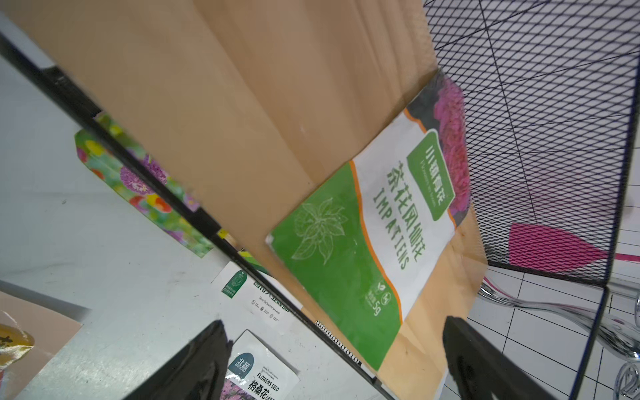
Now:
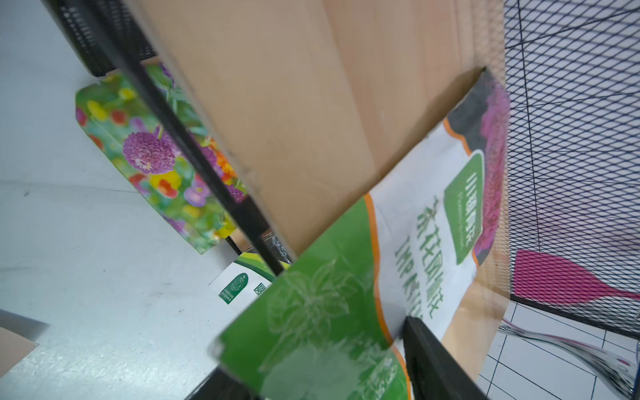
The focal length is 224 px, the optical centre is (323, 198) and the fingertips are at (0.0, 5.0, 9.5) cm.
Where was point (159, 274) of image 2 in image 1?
[173, 267]
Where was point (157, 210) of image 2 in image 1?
[157, 224]
